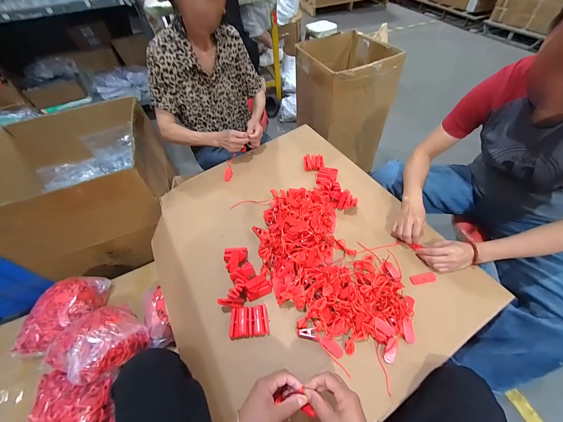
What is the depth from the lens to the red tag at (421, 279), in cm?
57.0
